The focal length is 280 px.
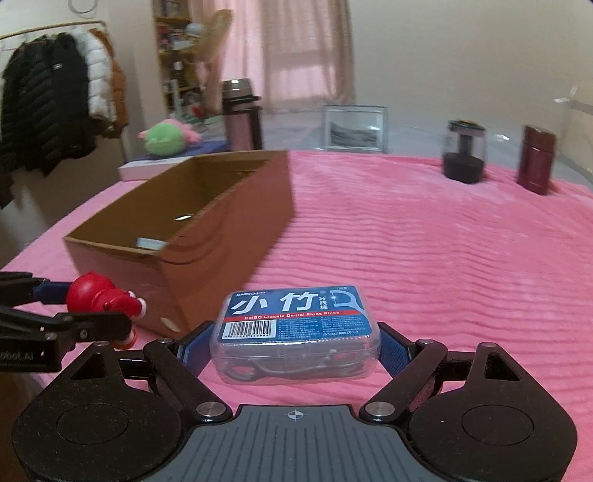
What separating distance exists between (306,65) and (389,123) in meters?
1.05

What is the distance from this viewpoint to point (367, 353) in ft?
0.35

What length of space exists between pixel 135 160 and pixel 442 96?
1429mm

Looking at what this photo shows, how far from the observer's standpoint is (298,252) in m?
0.44

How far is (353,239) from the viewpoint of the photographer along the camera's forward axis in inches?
18.06

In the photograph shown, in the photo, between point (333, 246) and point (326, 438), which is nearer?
point (326, 438)

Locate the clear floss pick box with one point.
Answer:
(294, 332)

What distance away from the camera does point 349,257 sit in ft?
1.37

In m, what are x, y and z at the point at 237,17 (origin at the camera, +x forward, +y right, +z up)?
(1.856, -0.482, 1.887)

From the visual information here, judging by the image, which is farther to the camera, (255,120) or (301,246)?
(255,120)

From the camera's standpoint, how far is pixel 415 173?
2.257 ft

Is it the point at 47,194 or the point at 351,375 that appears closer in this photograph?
the point at 351,375

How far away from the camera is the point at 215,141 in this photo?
1.03m

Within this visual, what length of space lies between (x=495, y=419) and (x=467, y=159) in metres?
0.76

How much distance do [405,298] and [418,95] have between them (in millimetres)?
1302

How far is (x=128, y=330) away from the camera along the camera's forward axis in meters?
0.16

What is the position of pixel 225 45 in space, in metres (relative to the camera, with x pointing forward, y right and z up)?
(2.005, -0.589, 1.674)

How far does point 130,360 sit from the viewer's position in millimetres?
76
